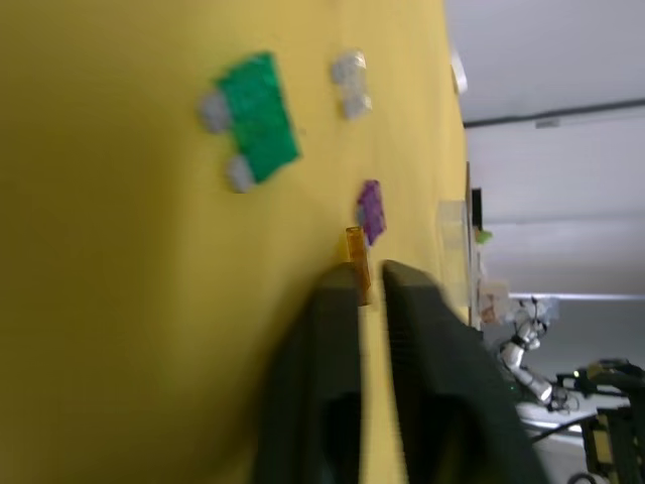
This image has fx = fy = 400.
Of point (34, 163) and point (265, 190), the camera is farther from point (265, 190).
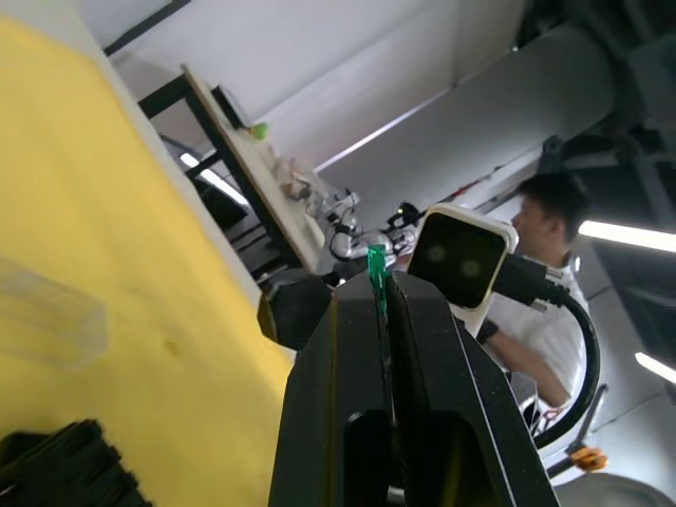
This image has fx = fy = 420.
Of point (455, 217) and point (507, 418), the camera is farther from point (455, 217).
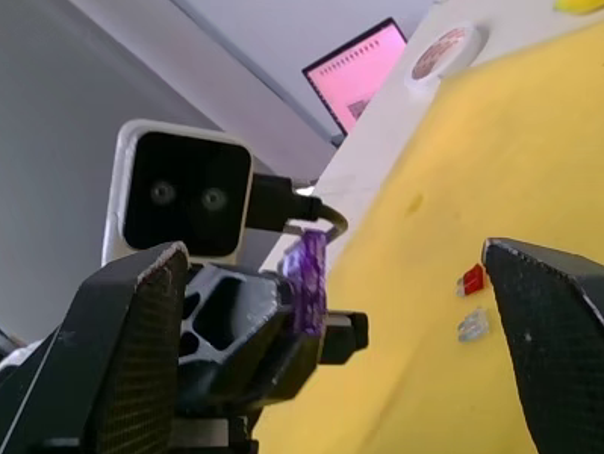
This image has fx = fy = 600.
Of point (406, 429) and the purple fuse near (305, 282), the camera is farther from point (406, 429).
